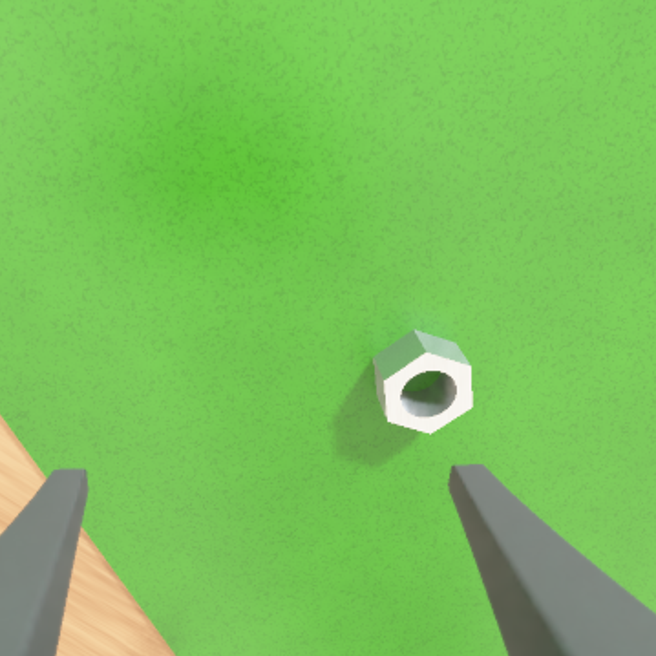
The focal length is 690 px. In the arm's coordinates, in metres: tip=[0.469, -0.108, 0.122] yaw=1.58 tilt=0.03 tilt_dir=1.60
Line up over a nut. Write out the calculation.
Nut: pixel (430, 399)
Spot straight below the gripper: (245, 307)
Offset right in the picture: about 0.058 m
Offset up in the picture: about -0.031 m
Picture right, in the arm's axes = (cos(yaw), sin(yaw)) = (cos(1.58), sin(1.58)) = (-0.009, 1.000)
Picture up, in the arm's axes = (-sin(yaw), cos(yaw)) = (-1.000, -0.009)
Move = offset right * picture right + offset up * picture up = 0.058 * (-0.009, 1.000) + (-0.031) * (-1.000, -0.009) = (0.030, 0.058) m
Target = tip + move = (0.469, -0.108) + (0.030, 0.058) = (0.499, -0.050) m
Length of the move = sqrt(0.030^2 + 0.058^2) = 0.065 m
Already lined up (within 0.02 m)? 0.065 >= 0.02, so no
